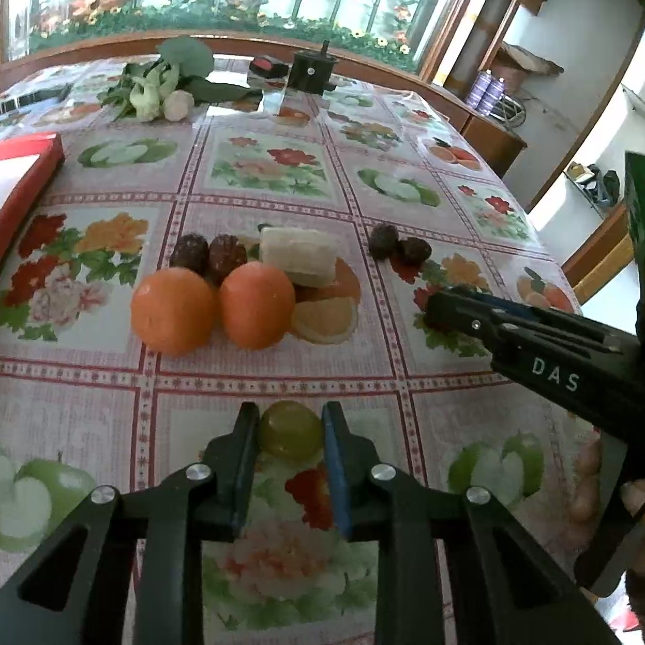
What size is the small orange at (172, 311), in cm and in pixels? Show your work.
Real size: about 3.4 cm
Edges: (159, 352), (187, 269)
Size in the image = sqrt((187 - 159)^2 + (352 - 269)^2) = 88 px
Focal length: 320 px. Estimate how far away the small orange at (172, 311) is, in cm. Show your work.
Depth = focal length * real size / size in the image = 320 * 3.4 / 88 = 12.4 cm
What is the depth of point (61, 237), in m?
0.149
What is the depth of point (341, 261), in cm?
18.7
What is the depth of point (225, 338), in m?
0.144
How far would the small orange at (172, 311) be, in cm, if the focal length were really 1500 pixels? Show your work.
Depth = focal length * real size / size in the image = 1500 * 3.4 / 88 = 58.0 cm
